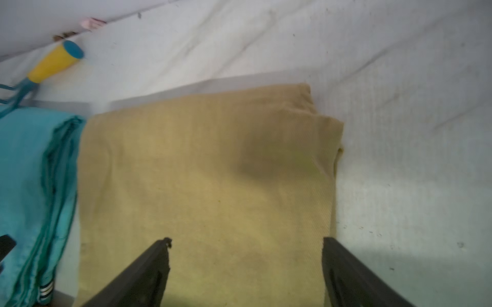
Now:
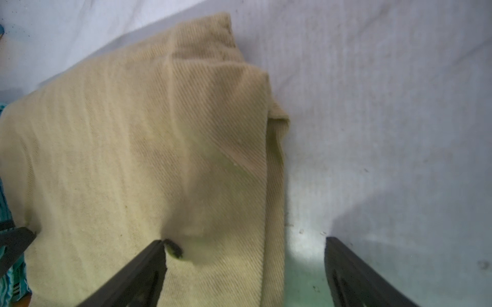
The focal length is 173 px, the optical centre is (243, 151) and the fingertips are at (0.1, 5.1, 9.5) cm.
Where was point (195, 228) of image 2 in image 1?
[284, 216]
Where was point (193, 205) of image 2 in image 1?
[286, 199]
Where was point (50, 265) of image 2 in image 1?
[108, 260]
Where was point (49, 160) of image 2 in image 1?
[132, 164]
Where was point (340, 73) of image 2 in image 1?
[371, 126]
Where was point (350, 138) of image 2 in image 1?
[378, 164]
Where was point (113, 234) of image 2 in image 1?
[193, 226]
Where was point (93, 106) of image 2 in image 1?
[198, 127]
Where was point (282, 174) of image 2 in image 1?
[335, 184]
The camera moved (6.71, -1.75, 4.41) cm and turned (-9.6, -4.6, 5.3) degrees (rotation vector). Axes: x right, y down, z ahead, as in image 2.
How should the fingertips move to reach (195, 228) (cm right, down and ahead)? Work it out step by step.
Match in image 1: (284, 216)
Lens distortion: small
With the camera's turn undone = (284, 216) rotated by (9.6, 4.6, -5.3) degrees = (301, 181)
Disparity in x = 301 - 195 = 106 px
Pixels from centre = 301 - 243 = 58 px
Depth = (focal length · move right - pixels from centre · move ahead) / disparity = (173 · 6.71 - 58 · 4.41) / 106 = (1160.83 - 255.78) / 106 = 905.05 / 106 = 8.5 cm
Right of the camera ≈ -2.3 cm
Down from the camera ≈ 3.5 cm
From the fingertips = (right, down, depth) - fingertips = (-2.3, 3.5, 8.5) - (0.1, 5.1, 9.5) = (-2.4, -1.6, -1.0) cm
Between the fingers? maybe
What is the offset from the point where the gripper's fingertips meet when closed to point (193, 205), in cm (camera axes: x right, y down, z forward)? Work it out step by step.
Match in image 1: (286, 199)
Lens distortion: small
With the camera's turn undone = (286, 199) rotated by (9.6, 4.6, -5.3) degrees = (302, 165)
Disparity in x = 302 - 193 = 109 px
Pixels from centre = 302 - 243 = 59 px
Depth = (focal length · move right - pixels from centre · move ahead) / disparity = (173 · 6.71 - 59 · 4.41) / 109 = (1160.83 - 260.19) / 109 = 900.64 / 109 = 8.3 cm
Right of the camera ≈ -2.4 cm
Down from the camera ≈ 2.4 cm
From the fingertips = (right, down, depth) - fingertips = (-2.4, 2.4, 8.3) - (0.1, 5.1, 9.5) = (-2.5, -2.7, -1.2) cm
Between the fingers? no
